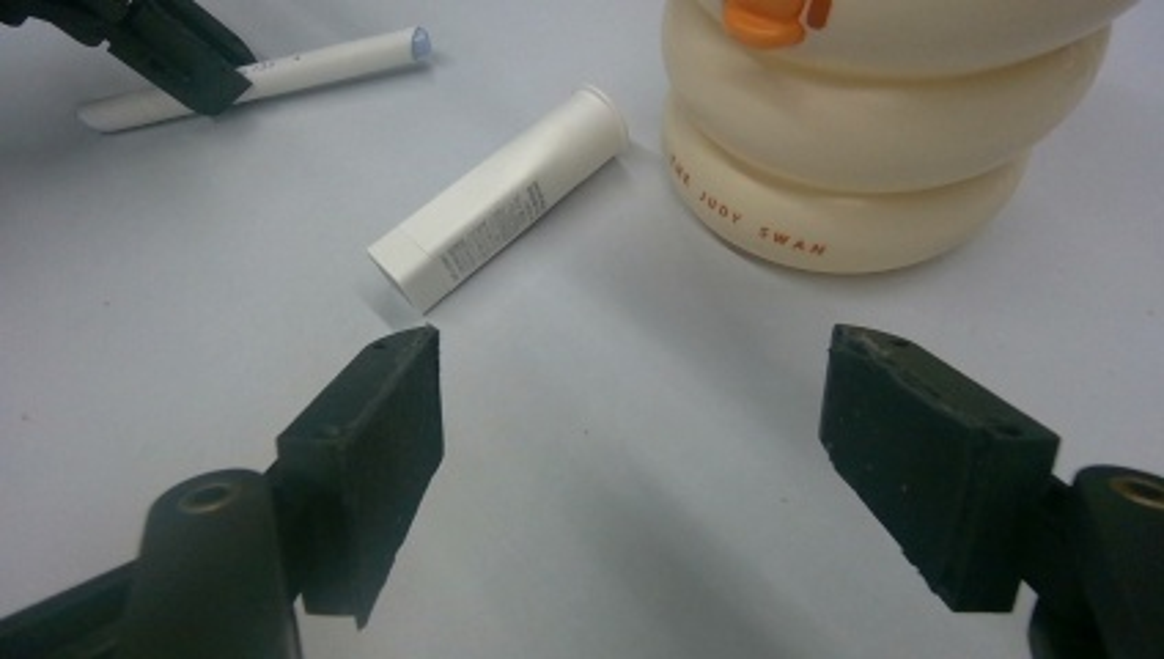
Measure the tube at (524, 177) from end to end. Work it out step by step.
Real size ≈ 8.8 cm
Opposite edges: (394, 282), (614, 106)
Size in the image = √((614 - 394)² + (282 - 106)²) = 282 px
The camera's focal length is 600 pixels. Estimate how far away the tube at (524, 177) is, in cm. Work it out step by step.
Depth = focal length · real size / size in the image = 600 · 8.8 / 282 = 18.7 cm
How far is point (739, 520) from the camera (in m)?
0.14
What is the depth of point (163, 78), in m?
0.22
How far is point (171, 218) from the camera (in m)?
0.22
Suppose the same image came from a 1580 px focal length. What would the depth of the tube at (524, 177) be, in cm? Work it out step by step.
Depth = focal length · real size / size in the image = 1580 · 8.8 / 282 = 49.3 cm
